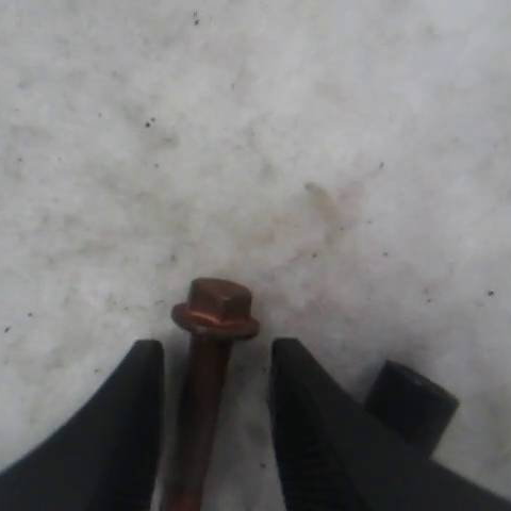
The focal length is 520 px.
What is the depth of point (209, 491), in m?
0.130
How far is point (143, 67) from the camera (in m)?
0.124
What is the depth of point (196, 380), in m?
0.118
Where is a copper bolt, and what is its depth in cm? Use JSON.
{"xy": [204, 395], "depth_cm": 11.8}
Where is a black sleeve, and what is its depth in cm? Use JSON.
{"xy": [411, 402], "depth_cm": 11.5}
